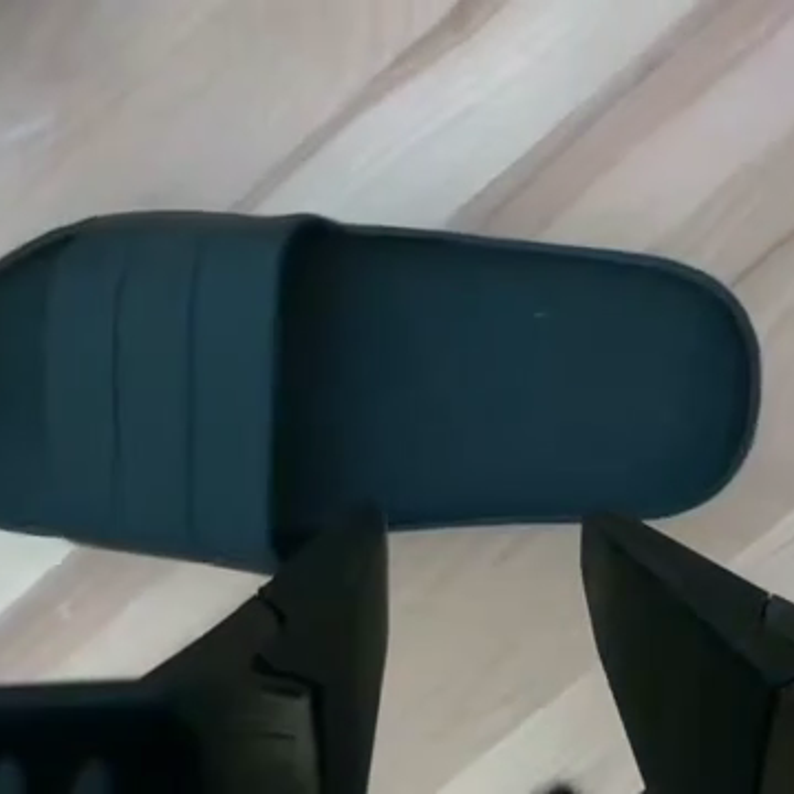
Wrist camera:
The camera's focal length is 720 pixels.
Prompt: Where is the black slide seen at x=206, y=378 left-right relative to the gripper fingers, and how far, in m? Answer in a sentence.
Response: The side offset from the fingertips to the black slide seen at x=206, y=378 works out to 0.061 m to the left.

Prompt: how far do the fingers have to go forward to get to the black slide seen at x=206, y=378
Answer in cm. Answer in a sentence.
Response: The axial distance from the jaws to the black slide seen at x=206, y=378 is 6.5 cm.

